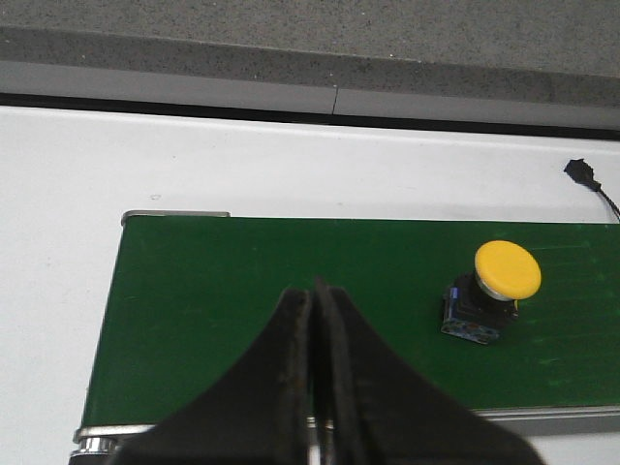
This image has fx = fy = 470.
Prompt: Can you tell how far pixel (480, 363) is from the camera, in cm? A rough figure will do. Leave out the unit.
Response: 32

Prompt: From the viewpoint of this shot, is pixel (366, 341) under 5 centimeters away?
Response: No.

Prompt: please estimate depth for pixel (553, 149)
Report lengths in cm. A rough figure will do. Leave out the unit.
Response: 57

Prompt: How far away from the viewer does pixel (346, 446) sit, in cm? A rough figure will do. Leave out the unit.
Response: 7

